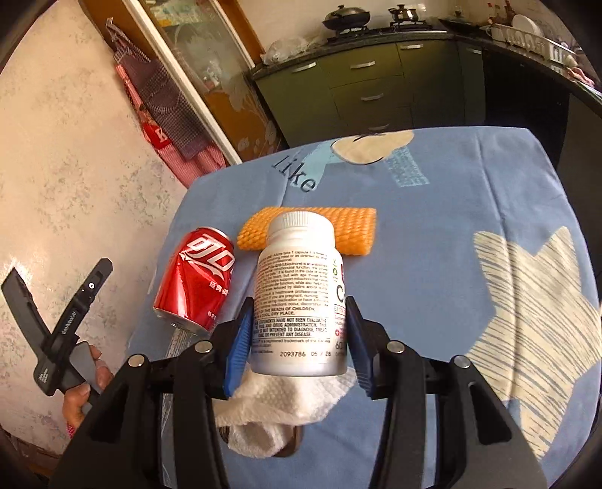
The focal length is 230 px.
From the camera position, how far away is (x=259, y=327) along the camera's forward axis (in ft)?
0.324

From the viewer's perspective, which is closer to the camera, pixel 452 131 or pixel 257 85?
pixel 452 131

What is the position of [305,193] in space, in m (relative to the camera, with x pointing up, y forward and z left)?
(0.070, 0.298, -0.009)

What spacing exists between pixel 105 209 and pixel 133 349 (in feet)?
2.266

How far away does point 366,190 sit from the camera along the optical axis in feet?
0.857

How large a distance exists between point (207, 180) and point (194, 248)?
0.243m

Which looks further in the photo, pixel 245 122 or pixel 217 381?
pixel 245 122

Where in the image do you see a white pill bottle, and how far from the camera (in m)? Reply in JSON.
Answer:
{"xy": [297, 297], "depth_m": 0.099}

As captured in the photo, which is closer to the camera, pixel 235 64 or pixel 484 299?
pixel 484 299

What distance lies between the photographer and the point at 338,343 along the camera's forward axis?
9.4 centimetres

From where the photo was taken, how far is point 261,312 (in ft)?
0.335

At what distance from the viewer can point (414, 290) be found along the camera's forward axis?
17.4cm

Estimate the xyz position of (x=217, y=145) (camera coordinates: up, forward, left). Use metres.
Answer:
(0.431, 0.873, 0.343)

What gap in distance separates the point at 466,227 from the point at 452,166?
9.4 centimetres

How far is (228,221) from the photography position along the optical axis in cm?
32.8

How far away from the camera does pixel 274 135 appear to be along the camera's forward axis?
1.386 m

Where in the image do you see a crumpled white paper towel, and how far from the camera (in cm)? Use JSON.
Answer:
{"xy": [286, 406], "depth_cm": 13.0}

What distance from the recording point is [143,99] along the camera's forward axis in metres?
0.687

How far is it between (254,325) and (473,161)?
11.89 inches
